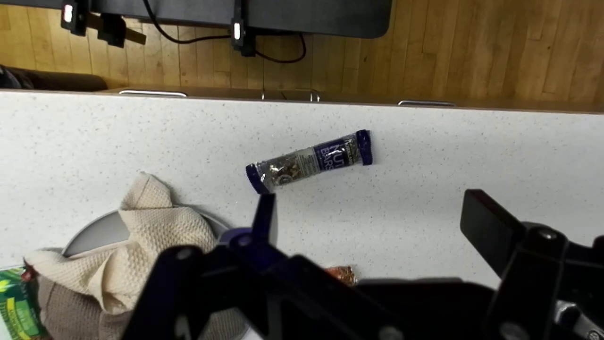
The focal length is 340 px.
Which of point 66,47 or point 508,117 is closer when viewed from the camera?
point 508,117

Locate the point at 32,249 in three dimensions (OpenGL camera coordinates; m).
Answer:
(-0.351, -0.107, -0.443)

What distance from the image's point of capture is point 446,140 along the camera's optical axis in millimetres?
464

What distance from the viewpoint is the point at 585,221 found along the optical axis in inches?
20.64

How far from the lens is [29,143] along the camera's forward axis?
0.41 metres

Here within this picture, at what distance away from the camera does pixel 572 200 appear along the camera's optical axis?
1.676 feet

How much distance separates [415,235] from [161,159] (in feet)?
1.19

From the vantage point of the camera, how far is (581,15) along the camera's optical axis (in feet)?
4.38

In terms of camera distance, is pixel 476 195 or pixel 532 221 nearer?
pixel 476 195

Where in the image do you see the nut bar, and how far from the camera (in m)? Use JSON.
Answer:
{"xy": [309, 161], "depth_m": 0.433}

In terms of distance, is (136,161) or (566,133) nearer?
(136,161)

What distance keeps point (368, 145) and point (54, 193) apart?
15.54 inches

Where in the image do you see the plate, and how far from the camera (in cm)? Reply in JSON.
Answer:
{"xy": [96, 233], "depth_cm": 43.7}

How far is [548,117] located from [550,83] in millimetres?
1169

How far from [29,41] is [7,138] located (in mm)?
1025

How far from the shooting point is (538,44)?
1.35 meters

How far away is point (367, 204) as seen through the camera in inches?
18.83

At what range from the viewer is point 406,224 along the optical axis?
49.3 cm

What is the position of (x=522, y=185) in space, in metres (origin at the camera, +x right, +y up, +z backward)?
(0.312, -0.028, -0.495)
